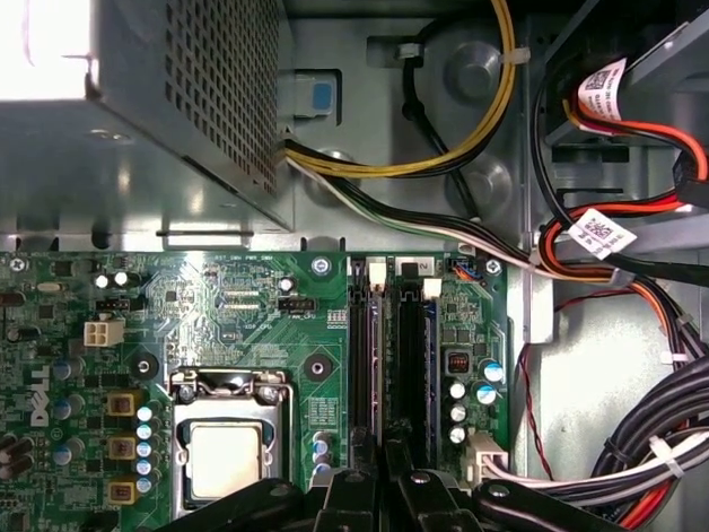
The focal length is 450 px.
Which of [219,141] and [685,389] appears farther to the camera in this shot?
[685,389]

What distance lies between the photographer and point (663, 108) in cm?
15.0

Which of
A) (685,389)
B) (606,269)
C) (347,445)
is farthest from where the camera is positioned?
(347,445)

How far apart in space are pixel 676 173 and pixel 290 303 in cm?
14.1

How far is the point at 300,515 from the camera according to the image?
0.101 metres

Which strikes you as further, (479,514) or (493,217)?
(493,217)

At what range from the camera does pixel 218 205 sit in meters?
0.125

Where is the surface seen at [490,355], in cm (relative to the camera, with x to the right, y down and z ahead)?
(5.7, 3.7, 18.7)

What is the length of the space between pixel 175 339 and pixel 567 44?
20.1cm

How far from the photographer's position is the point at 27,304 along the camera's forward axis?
192 millimetres

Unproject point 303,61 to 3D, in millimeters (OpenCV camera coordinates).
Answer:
(-24, -94, 205)

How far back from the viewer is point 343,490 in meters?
0.102

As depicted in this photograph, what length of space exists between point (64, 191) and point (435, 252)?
0.439 ft

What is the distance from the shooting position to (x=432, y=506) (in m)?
0.093

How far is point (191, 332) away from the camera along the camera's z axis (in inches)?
7.50

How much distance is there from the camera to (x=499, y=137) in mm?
201

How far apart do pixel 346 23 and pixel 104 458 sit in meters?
0.221

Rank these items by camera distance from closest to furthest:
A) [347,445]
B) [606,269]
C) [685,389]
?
1. [685,389]
2. [606,269]
3. [347,445]

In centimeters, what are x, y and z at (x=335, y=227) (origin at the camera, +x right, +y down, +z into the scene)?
(-0.8, -1.7, 19.9)

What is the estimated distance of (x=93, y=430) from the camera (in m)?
0.189

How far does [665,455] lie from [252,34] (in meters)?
0.173

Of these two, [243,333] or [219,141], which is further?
[243,333]
